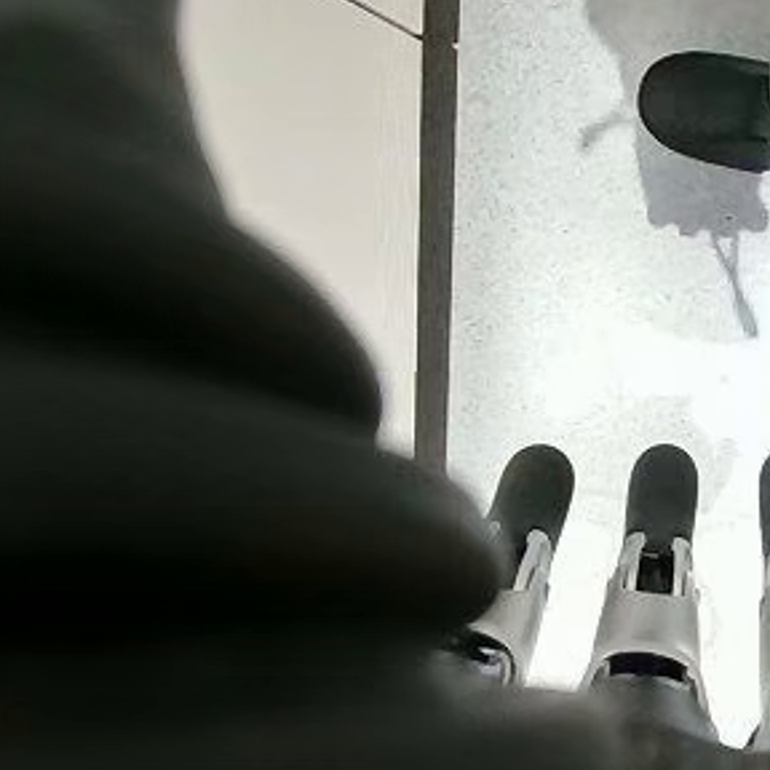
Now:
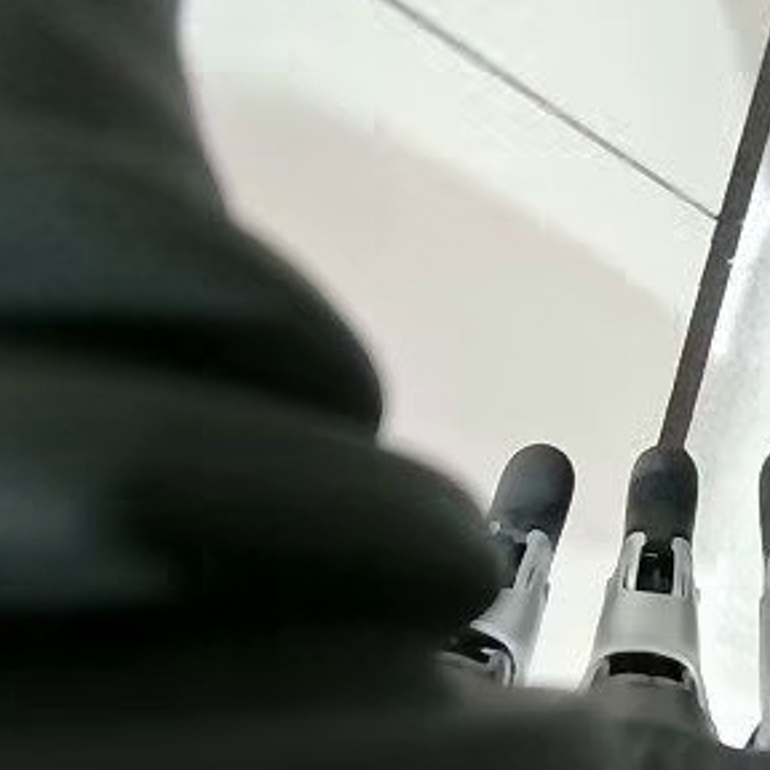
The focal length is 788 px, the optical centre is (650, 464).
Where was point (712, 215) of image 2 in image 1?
[418, 37]
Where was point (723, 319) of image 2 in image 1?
[460, 162]
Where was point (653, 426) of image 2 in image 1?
[410, 282]
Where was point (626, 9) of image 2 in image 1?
out of view
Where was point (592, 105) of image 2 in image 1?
out of view
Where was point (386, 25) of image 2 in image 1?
out of view
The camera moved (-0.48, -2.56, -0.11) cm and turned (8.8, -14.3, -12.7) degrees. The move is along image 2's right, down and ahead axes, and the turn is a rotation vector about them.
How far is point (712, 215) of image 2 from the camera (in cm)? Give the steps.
In image 1: (418, 37)
Lens distortion: small
With the camera's turn undone = (418, 37) rotated by (-8.8, 14.3, 12.7) degrees = (705, 175)
Disparity in y = 175 - 215 = -40 px
Pixels from centre = 175 - 464 = -289 px
Depth = (focal length * move down - pixels from centre * move ahead) / disparity = (788 * (-2.56) - (-289) * (-0.11)) / (-40) = (-2017.28 - 31.79) / (-40) = -2049.07 / (-40) = 51.2 cm
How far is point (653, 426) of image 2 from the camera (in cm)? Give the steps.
In image 1: (410, 282)
Lens distortion: small
With the camera's turn undone = (410, 282) rotated by (-8.8, 14.3, 12.7) degrees = (645, 386)
Disparity in y = 386 - 426 = -40 px
Pixels from centre = 386 - 464 = -78 px
Depth = (focal length * move down - pixels from centre * move ahead) / disparity = (788 * (-2.56) - (-78) * (-0.11)) / (-40) = (-2017.28 - 8.58) / (-40) = -2025.86 / (-40) = 50.6 cm
